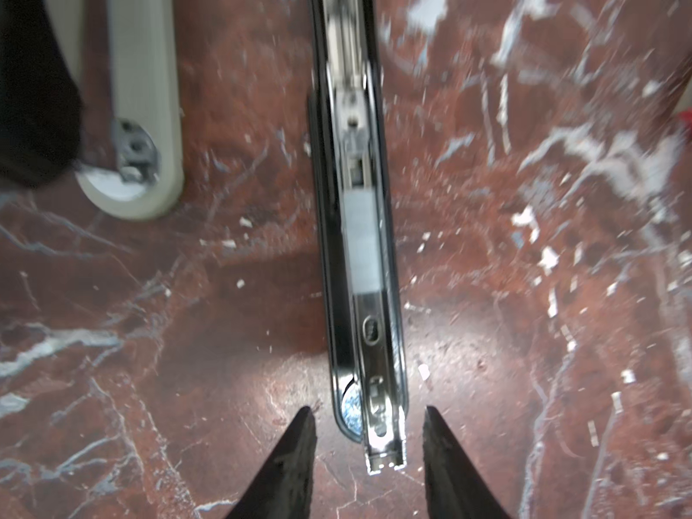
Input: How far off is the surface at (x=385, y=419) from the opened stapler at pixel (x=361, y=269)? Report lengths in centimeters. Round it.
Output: 5 cm.
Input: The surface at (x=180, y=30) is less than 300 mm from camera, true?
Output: Yes.
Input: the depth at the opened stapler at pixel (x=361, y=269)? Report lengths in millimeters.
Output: 108 mm.
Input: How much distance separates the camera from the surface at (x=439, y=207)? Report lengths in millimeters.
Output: 136 mm.
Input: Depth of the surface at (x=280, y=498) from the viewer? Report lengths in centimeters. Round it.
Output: 6 cm.
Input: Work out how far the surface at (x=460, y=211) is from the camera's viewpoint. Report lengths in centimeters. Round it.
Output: 14 cm.
